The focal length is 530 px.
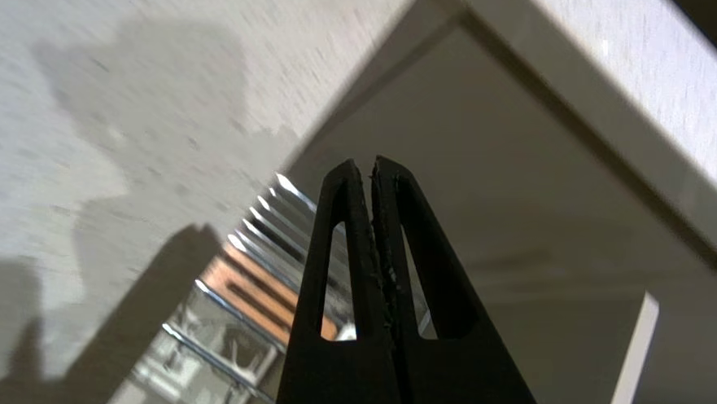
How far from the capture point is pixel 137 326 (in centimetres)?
20.3

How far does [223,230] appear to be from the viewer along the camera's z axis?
0.230 meters

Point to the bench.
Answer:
[54, 26]

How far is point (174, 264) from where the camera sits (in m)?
0.216

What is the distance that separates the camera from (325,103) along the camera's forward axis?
0.278 m

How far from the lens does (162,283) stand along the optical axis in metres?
0.212

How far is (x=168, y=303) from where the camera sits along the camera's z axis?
0.211m

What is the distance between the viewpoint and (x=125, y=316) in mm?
202
